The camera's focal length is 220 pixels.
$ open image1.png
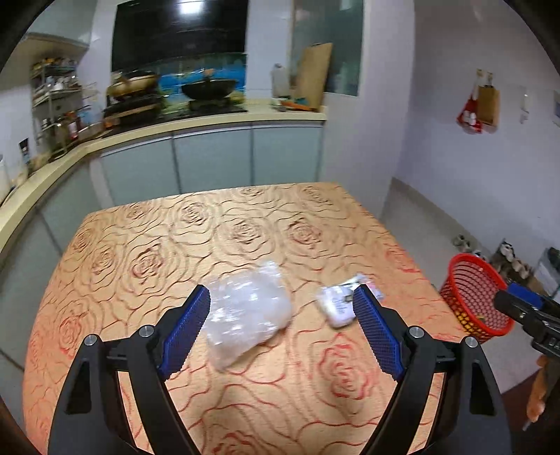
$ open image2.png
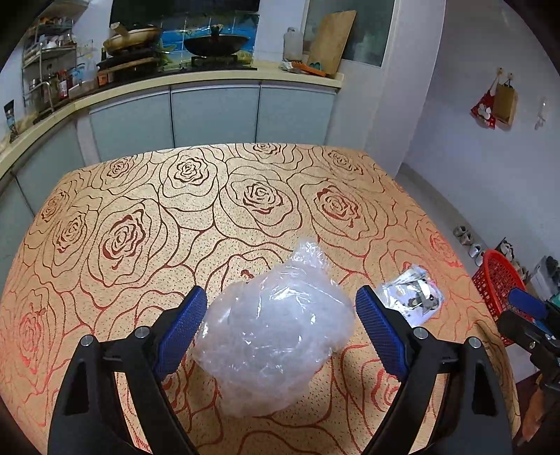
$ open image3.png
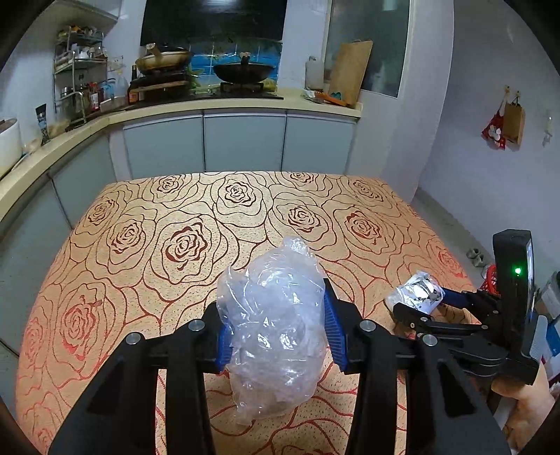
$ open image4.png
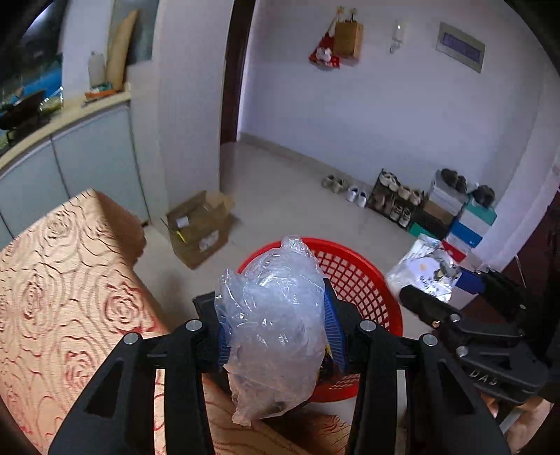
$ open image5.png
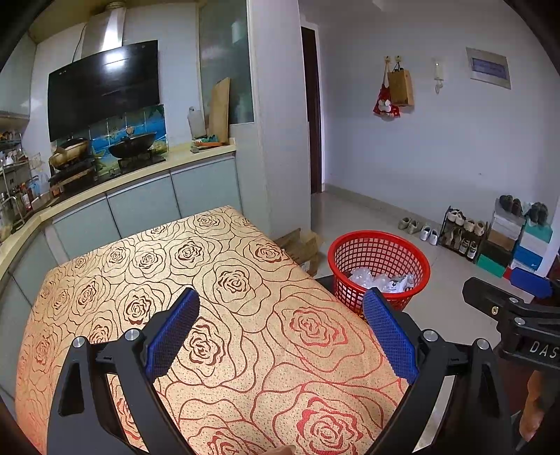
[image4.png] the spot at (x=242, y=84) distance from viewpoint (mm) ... 1776
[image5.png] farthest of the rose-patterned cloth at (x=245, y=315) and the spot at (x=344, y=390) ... rose-patterned cloth at (x=245, y=315)
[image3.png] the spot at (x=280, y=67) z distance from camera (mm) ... 1117
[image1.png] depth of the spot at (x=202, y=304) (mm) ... 101
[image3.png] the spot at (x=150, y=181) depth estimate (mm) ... 369
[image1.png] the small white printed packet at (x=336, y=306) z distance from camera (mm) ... 220
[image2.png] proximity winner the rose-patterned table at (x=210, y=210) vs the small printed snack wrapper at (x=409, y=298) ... small printed snack wrapper
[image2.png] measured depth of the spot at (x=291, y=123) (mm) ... 907
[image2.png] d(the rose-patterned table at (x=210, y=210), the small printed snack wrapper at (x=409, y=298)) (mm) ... 217
